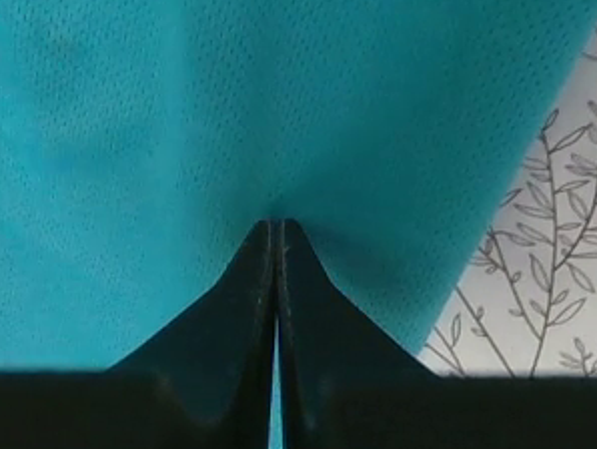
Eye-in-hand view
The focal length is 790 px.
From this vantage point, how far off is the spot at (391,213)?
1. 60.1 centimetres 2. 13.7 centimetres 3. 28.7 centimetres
2
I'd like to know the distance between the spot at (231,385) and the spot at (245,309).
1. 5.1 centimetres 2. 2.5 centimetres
2
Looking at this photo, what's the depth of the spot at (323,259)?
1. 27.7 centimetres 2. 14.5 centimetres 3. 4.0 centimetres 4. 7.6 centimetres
2
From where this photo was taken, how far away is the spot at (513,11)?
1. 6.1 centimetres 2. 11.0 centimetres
2
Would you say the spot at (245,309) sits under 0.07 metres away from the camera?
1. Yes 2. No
2
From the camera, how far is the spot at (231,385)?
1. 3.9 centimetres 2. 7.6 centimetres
2
